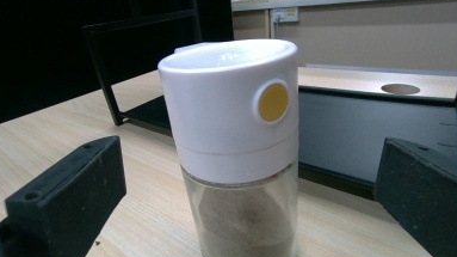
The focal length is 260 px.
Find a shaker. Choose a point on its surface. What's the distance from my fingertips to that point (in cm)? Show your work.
Where the fingertips would meet: at (244, 141), depth ≈ 11.2 cm
Shaker: at (230, 80), depth ≈ 9.0 cm
Ahead = object depth − fingertip depth = 9.0 − 11.2 = -2.2 cm
Right of the fingertips ≈ -0.6 cm
Down from the fingertips ≈ -2.2 cm
Total distance = √(ahead² + right² + down²) = √((-2.2)² + (-0.6)² + (-2.2)²) = 3.2 cm
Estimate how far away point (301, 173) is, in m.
0.24
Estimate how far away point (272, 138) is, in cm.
10.4
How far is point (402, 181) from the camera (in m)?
0.08
